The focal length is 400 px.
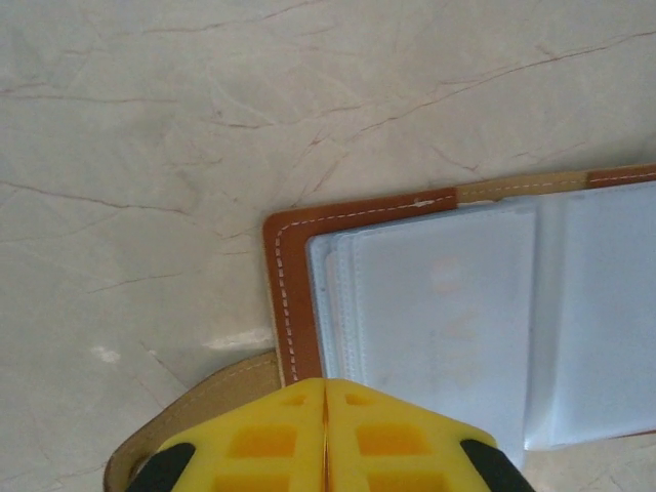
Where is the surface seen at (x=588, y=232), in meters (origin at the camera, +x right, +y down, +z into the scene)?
(0.083, -0.005, 0.125)

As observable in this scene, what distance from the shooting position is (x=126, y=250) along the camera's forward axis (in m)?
0.10

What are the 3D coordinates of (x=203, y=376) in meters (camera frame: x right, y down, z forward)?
(-0.034, 0.038, 0.116)

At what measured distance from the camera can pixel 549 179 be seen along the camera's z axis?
0.12 m

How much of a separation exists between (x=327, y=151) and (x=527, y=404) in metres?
0.11

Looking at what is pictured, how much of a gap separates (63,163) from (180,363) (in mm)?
60

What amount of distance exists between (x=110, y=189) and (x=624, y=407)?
0.19 metres

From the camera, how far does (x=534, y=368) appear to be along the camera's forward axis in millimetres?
132

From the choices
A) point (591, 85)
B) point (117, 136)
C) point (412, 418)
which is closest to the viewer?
point (412, 418)

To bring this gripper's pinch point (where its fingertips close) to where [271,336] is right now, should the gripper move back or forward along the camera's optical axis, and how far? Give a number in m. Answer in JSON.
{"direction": "forward", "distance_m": 0.026}

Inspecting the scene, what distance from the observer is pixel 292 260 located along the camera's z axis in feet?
0.36

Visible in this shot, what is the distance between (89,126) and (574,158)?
140 millimetres

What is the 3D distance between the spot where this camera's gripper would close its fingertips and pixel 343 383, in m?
0.01

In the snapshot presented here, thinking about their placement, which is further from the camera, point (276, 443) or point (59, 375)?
point (59, 375)

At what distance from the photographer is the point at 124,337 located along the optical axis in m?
0.11

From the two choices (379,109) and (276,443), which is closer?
(276,443)

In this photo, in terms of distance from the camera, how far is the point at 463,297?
11.8 cm

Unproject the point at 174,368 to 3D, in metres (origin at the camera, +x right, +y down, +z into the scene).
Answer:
(-0.042, 0.034, 0.113)

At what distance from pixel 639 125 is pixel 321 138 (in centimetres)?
10.9

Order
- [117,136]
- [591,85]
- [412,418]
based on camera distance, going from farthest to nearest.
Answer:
[591,85]
[117,136]
[412,418]

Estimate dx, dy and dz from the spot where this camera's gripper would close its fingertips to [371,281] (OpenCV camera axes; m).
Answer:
(0.013, -0.026, 0.019)

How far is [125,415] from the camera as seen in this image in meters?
0.11

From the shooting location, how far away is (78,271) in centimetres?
10.0

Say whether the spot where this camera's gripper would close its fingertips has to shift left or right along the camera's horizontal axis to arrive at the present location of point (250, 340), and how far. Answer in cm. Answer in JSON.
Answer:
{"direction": "left", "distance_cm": 2.2}

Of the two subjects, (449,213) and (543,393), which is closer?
(449,213)

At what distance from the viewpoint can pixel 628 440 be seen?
176mm

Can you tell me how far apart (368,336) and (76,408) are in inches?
3.27
